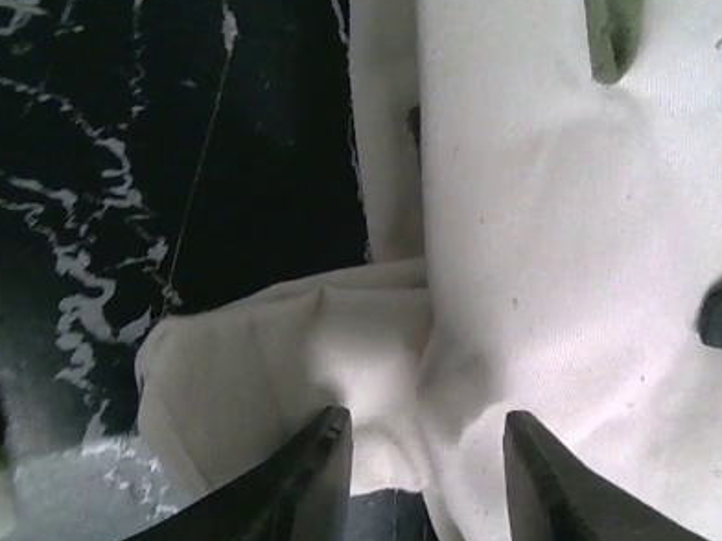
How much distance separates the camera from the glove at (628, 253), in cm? Approx. 15.1 cm
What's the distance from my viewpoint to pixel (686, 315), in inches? Approx. 6.7 in
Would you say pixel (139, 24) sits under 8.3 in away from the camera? Yes
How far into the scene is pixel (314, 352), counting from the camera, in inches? Approx. 5.7 in
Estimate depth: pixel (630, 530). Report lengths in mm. Approx. 79 mm
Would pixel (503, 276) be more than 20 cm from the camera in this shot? No
